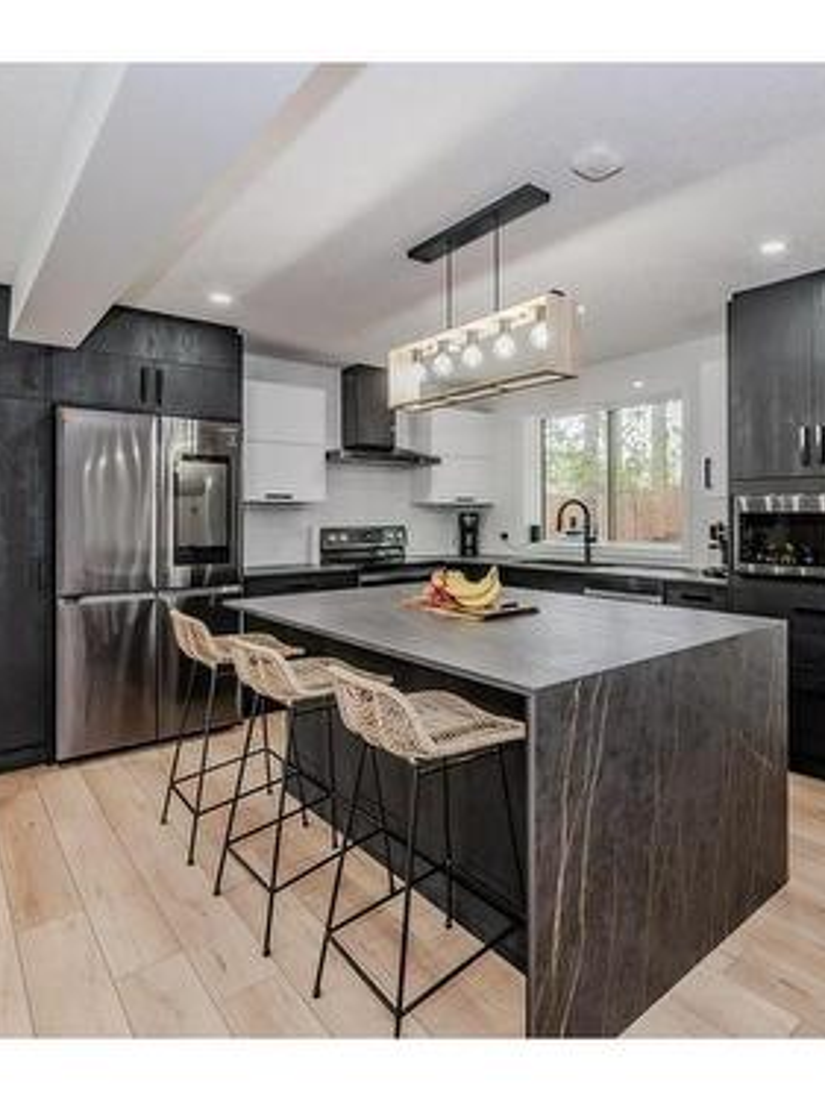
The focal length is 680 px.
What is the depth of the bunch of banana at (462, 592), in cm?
267.4
